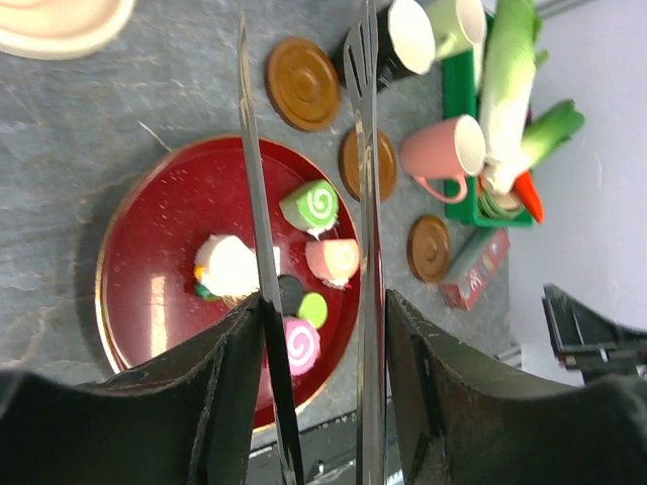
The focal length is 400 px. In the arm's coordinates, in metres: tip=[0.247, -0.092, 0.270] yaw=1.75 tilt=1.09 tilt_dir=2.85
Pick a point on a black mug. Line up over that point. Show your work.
Black mug: pixel (409, 29)
Spot straight below the gripper: (131, 278)
Offset right in the image: about 0.255 m
Offset up in the image: about 0.273 m
Image right, in the arm's axes = (cos(yaw), sin(yaw)) = (cos(1.75), sin(1.75)) = (-0.178, 0.984)
Image up, in the arm's axes = (-sin(yaw), cos(yaw)) = (-0.984, -0.178)
Move = offset right * image right + offset up * image up = 0.255 * (-0.178, 0.984) + 0.273 * (-0.984, -0.178) = (-0.314, 0.202) m
New position = tip + move = (0.247, -0.092) + (-0.314, 0.202) = (-0.067, 0.110) m
Distance to move = sqrt((-0.314)^2 + 0.202^2) = 0.373 m
Lined up already (within 0.02 m)? 0.373 >= 0.02, so no
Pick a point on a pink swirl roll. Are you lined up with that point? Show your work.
Pink swirl roll: pixel (301, 337)
Spot straight below the gripper: (131, 278)
Offset right in the image: about 0.162 m
Offset up in the image: about -0.068 m
Image right, in the arm's axes = (cos(yaw), sin(yaw)) = (cos(1.75), sin(1.75)) = (-0.178, 0.984)
Image up, in the arm's axes = (-sin(yaw), cos(yaw)) = (-0.984, -0.178)
Move = offset right * image right + offset up * image up = 0.162 * (-0.178, 0.984) + (-0.068) * (-0.984, -0.178) = (0.038, 0.172) m
New position = tip + move = (0.247, -0.092) + (0.038, 0.172) = (0.285, 0.080) m
Distance to move = sqrt(0.038^2 + 0.172^2) = 0.176 m
Lined up (within 0.02 m)? 0.176 >= 0.02, so no
